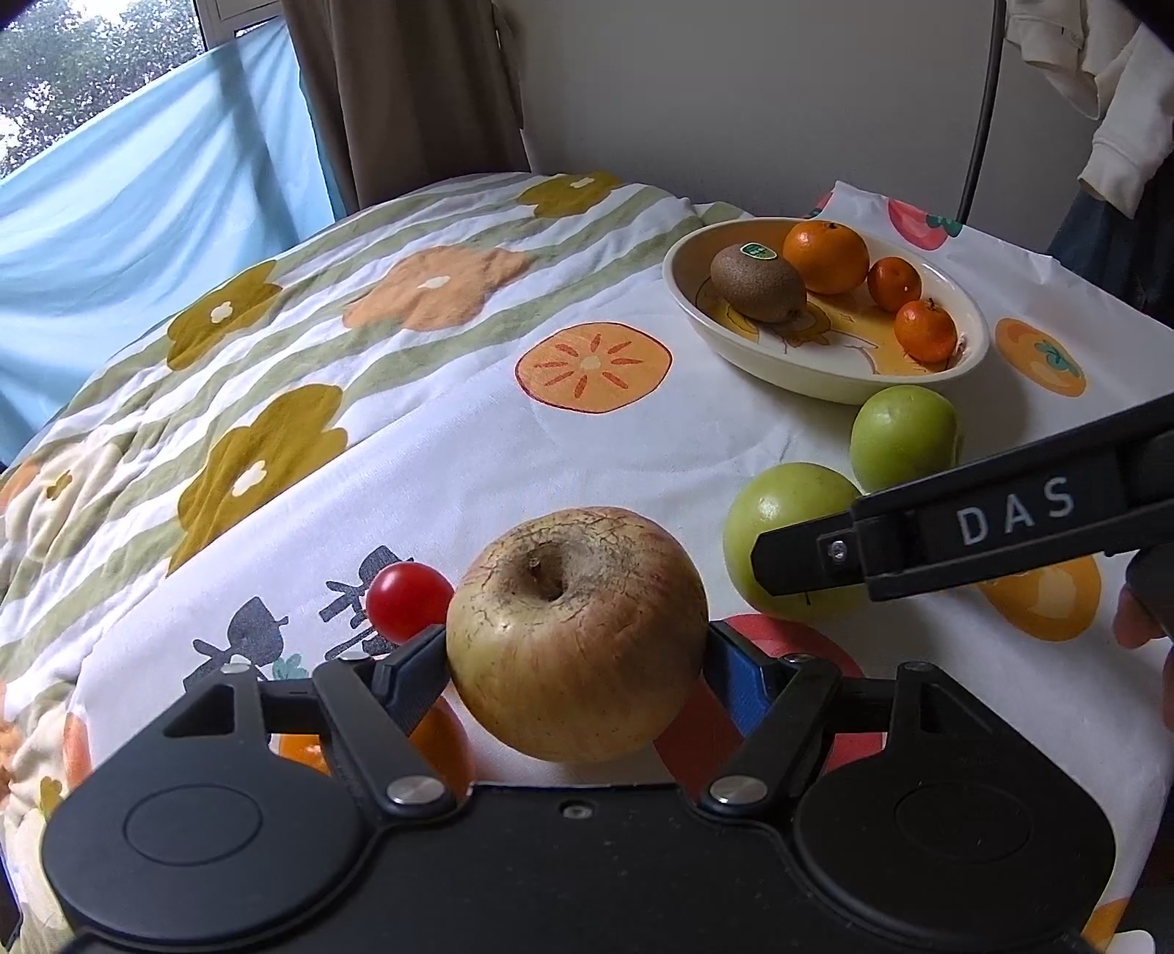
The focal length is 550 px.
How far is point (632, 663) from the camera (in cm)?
11.4
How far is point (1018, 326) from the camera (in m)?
0.293
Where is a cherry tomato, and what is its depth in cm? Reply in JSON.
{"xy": [407, 599], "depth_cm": 18.2}
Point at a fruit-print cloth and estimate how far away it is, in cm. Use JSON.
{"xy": [660, 419], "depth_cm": 25.6}
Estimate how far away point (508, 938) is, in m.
0.039
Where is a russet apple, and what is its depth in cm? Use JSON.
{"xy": [576, 635], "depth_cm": 11.5}
